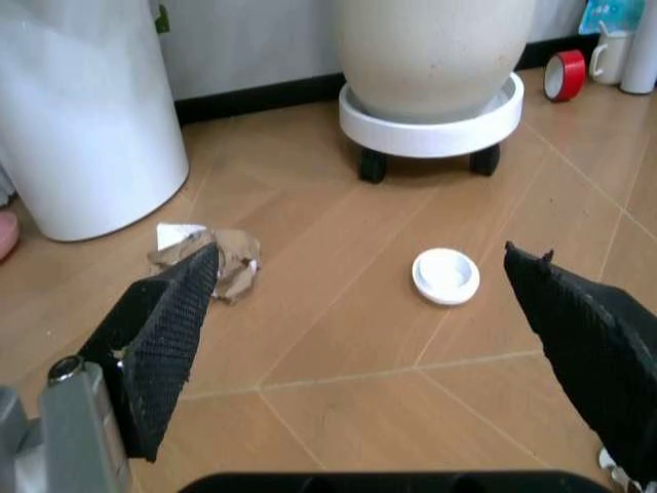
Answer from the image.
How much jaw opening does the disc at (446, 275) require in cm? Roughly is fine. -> 10
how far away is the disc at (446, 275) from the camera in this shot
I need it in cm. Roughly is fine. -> 49
